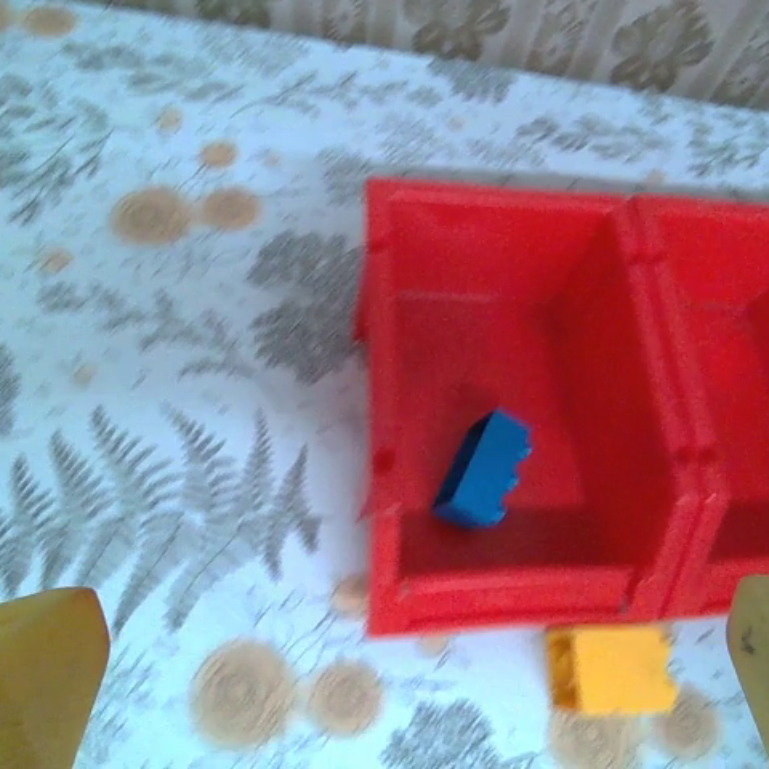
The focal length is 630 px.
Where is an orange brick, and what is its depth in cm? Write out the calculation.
Position in the image: (611, 668)
Edge pixels: (549, 673), (669, 670)
Size in pixels = sqrt((669 - 549)**2 + (673 - 670)**2) = 120 px
Real size ~ 4.9 cm
Depth = focal length * real size / size in pixels = 630 * 4.9 / 120 = 25.7 cm
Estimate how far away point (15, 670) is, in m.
0.075
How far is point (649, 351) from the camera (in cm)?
25.0
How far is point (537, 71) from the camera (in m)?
0.436
